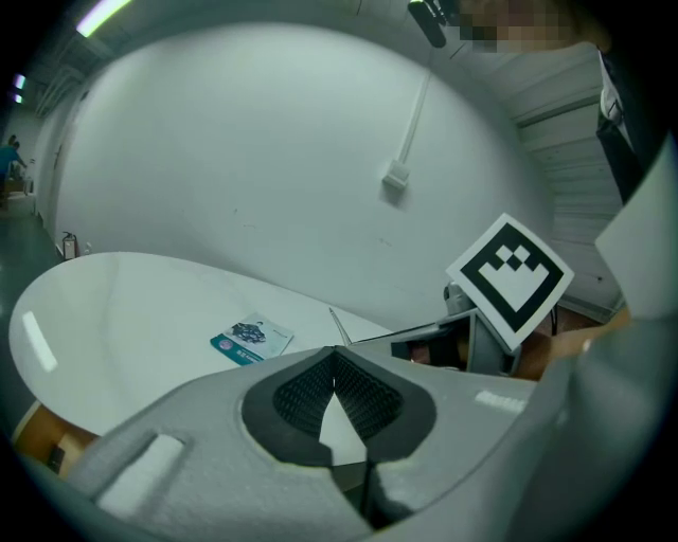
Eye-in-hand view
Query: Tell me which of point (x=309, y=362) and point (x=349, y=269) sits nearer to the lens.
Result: Point (x=309, y=362).
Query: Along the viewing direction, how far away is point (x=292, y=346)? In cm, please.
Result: 32.1 centimeters.
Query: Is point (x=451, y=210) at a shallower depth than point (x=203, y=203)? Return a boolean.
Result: False
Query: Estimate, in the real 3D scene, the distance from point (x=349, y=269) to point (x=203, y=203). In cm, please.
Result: 65.1 centimeters.
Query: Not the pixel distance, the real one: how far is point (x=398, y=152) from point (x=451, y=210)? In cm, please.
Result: 36.9 centimeters.
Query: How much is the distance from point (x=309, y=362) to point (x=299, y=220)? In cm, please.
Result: 56.1 centimeters.
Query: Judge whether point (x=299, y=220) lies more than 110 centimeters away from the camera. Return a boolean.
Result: False
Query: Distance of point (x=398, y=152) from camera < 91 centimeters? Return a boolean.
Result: True
